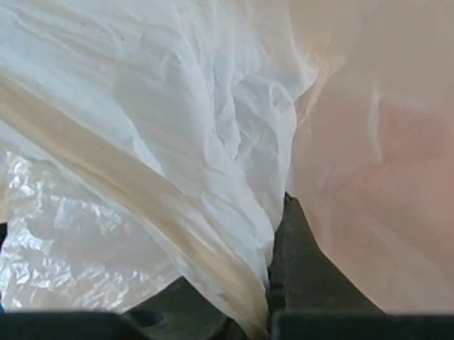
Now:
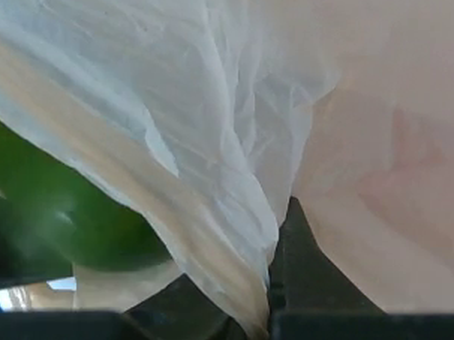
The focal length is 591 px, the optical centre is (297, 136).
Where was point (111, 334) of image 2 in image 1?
on the gripper
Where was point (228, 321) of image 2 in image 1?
on the gripper
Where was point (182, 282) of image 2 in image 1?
on the gripper
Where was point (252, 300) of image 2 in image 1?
on the gripper
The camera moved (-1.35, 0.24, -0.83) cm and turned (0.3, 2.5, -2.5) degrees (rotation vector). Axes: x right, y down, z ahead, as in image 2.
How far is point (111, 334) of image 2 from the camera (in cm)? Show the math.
Same point in image 1: it moves with the camera, so can't triangulate
Depth ≈ 3.4 cm
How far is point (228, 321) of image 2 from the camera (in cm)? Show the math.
Same point in image 1: it moves with the camera, so can't triangulate
Depth ≈ 7.5 cm
